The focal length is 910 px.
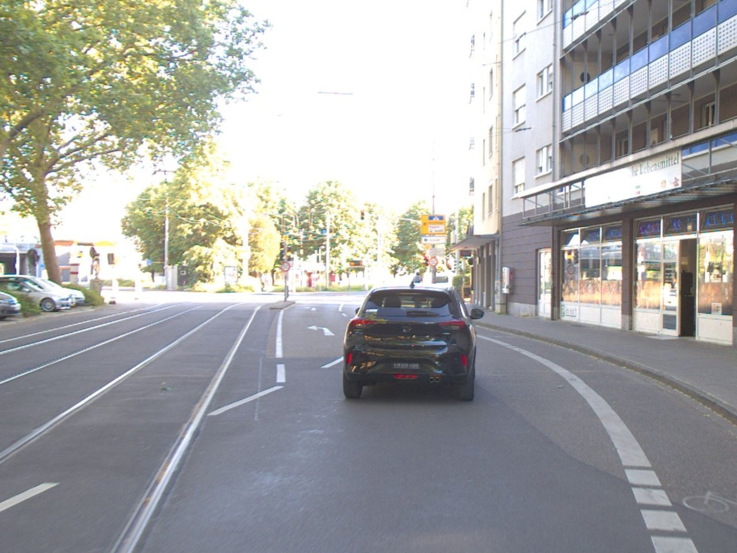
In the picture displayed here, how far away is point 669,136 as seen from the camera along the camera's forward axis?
22450 millimetres

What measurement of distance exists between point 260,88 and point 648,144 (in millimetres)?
22123

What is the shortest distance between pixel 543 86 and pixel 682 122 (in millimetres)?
8413

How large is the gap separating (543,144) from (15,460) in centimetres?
2750

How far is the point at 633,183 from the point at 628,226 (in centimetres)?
381

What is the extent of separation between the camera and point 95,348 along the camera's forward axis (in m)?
20.6

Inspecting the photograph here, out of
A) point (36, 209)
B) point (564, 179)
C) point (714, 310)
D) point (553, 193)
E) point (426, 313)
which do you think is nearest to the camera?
point (426, 313)

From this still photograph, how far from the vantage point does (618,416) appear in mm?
10382

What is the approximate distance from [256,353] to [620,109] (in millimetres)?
13953

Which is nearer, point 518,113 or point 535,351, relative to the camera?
point 535,351

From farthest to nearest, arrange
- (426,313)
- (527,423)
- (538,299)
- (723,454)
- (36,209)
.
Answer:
1. (36,209)
2. (538,299)
3. (426,313)
4. (527,423)
5. (723,454)

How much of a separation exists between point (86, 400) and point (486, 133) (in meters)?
37.4

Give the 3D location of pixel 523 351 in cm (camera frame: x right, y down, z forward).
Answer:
(349, 162, 2026)

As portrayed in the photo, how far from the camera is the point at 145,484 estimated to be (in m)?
6.98

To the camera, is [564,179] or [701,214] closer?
[701,214]

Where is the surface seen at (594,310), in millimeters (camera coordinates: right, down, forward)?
(7094, 1028, 28008)

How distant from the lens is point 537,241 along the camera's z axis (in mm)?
33924

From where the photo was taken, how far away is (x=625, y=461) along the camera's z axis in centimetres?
778

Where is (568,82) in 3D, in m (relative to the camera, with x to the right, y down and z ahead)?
(6.97, -6.44, 31.15)

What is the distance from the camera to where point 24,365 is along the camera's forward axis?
53.8 ft

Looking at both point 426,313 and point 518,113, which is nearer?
point 426,313

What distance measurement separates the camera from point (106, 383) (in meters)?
13.8

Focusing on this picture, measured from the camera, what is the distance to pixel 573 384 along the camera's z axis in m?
13.6
